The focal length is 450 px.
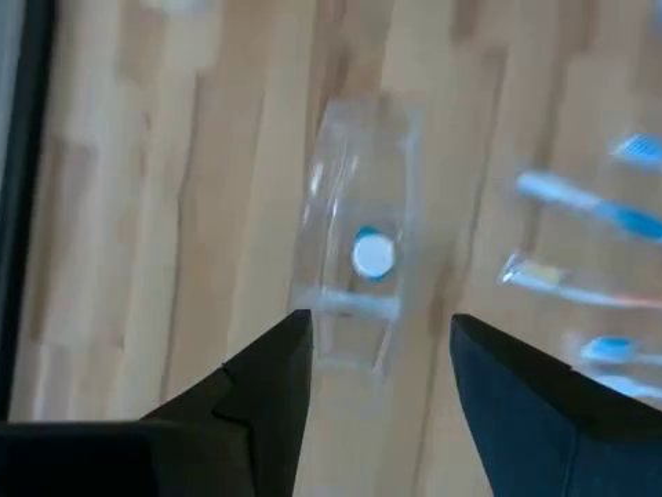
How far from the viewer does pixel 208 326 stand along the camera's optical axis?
360mm

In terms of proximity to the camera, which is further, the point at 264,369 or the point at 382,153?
the point at 382,153

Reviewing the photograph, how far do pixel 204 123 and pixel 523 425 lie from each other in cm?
33.9

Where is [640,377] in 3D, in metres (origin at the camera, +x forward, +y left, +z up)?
(0.308, -0.220, -0.092)

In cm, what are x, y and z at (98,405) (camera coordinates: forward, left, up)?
(37.6, 19.5, -13.2)

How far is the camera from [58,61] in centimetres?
37.4

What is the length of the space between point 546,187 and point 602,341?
4.61 inches

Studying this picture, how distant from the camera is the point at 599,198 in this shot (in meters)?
0.314

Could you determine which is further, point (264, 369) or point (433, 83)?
point (433, 83)

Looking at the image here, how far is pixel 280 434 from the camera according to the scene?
75 millimetres

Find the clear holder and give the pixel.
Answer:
(353,275)

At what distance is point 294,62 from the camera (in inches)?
13.61

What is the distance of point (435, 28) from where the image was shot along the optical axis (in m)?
0.330

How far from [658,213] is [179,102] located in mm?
367

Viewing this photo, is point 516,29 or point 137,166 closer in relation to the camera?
point 516,29

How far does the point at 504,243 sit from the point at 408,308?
0.085 meters

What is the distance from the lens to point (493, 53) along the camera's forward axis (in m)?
0.324

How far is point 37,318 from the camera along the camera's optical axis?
38.2cm
